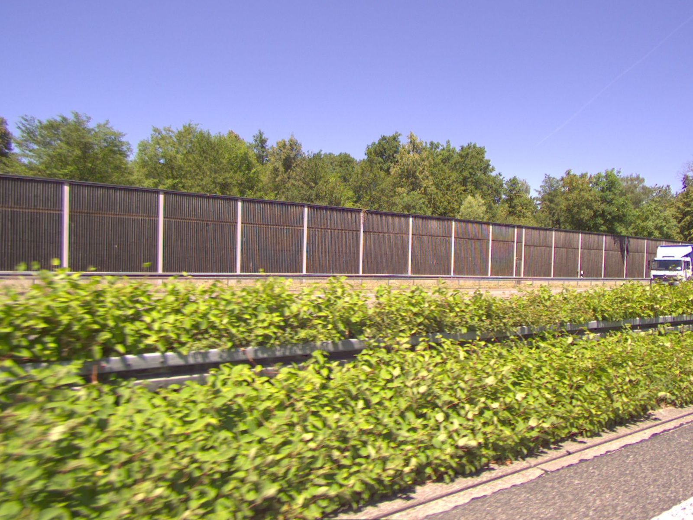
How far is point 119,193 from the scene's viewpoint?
2110cm

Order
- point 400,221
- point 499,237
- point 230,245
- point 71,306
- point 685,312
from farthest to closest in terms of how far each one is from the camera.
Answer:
point 499,237 → point 400,221 → point 230,245 → point 685,312 → point 71,306

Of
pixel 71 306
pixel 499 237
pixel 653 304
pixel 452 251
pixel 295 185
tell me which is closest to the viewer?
pixel 71 306

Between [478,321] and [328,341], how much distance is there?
6.40 feet

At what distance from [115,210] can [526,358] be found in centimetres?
2129

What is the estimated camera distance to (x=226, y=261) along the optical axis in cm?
2377

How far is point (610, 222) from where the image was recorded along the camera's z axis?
46.2m

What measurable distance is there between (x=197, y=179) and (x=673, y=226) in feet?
195

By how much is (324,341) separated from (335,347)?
0.53ft

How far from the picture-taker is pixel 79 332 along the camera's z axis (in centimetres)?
308

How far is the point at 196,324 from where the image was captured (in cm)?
364

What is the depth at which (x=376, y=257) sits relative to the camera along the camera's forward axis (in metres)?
28.6

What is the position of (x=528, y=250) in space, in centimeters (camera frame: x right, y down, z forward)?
(1563, -81, 3632)

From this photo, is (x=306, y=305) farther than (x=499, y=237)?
No

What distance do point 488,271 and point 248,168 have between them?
24391 mm

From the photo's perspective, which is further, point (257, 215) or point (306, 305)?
point (257, 215)

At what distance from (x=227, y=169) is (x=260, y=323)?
39327mm

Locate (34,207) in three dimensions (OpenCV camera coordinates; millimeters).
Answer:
(-14048, -2273, 19545)

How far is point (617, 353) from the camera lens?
490 cm

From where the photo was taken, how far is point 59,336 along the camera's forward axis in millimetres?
3087

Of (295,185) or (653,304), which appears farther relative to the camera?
(295,185)

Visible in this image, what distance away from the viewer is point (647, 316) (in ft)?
22.5

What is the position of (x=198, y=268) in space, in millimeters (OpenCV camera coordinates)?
(-7911, 409, 23010)
